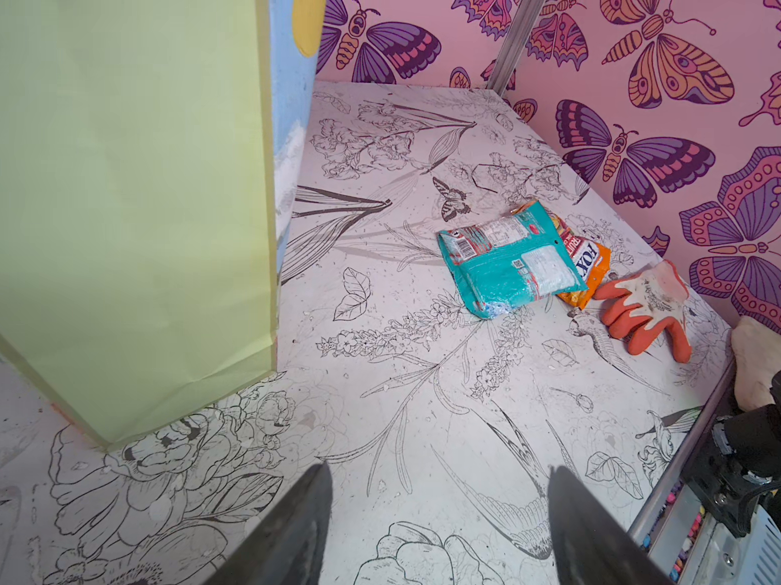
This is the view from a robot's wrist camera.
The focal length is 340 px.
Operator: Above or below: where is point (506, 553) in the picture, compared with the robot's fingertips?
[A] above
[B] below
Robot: [B]
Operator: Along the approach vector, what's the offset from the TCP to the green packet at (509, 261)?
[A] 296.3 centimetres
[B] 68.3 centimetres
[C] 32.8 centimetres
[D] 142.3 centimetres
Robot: [C]
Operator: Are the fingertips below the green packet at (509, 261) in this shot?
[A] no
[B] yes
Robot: [B]
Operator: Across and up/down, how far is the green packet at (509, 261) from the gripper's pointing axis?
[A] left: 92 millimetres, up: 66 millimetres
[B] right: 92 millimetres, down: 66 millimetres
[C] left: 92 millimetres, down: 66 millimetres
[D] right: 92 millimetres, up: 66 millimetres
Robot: [B]
